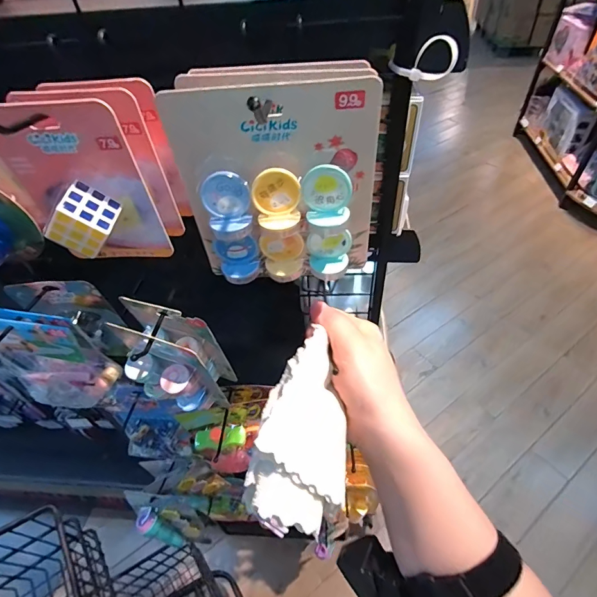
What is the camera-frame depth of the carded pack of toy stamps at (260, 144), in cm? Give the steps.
Edges: (155, 102), (382, 102)
Physical size across the view ≈ 13.9 cm
Size in pixels = 382 - 155 = 227 px
Focal length ≈ 370 px
Depth = focal length · physical size / size in pixels = 370 · 13.9 / 227 = 22.7 cm
